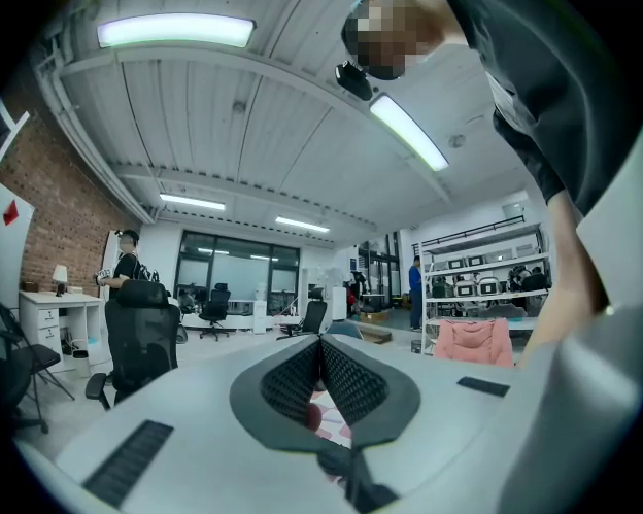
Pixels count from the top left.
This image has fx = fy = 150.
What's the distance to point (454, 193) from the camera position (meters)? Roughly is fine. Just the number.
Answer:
2.31
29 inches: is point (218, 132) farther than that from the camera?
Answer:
Yes.
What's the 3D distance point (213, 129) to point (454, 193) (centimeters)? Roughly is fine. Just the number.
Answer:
397
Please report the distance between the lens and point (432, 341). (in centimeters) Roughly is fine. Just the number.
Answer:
206
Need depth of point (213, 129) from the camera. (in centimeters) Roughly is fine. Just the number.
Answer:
132
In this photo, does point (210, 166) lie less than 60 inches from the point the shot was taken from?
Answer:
No.
